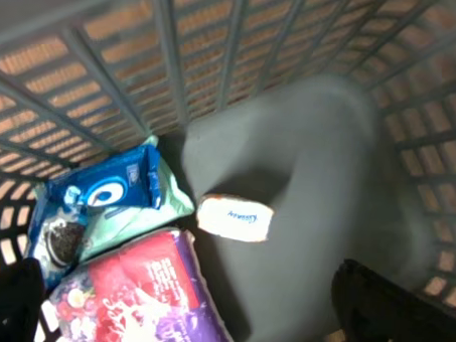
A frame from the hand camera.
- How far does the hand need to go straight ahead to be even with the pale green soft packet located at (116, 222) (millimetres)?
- 170 mm
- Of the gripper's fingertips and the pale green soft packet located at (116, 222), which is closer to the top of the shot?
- The pale green soft packet located at (116, 222)
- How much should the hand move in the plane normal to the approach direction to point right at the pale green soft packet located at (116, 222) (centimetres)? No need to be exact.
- Left 6 cm and down 11 cm
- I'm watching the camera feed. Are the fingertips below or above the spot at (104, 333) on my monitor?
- Above
